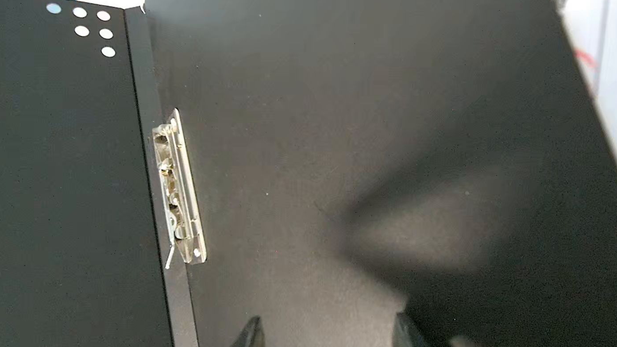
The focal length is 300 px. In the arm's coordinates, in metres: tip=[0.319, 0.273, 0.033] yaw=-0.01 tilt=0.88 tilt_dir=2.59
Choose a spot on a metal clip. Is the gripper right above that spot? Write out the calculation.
Metal clip: at (168, 139)
Spot straight below the gripper: (355, 309)
Offset right in the image ≈ -0.166 m
Offset up in the image ≈ 0.056 m
Image right, in the arm's axes = (cos(yaw), sin(yaw)) = (cos(-0.01), sin(-0.01)) = (1.000, -0.010)
Image up, in the arm's axes = (-sin(yaw), cos(yaw)) = (0.010, 1.000)
Move = offset right · image right + offset up · image up = -0.166 · (1.000, -0.010) + 0.056 · (0.010, 1.000) = (-0.165, 0.058) m
Goal = tip + move = (0.319, 0.273) + (-0.165, 0.058) = (0.154, 0.331) m
Length of the move = √((-0.165)² + 0.058²) = 0.175 m
Lined up (within 0.02 m)? 0.175 ≥ 0.02, so no
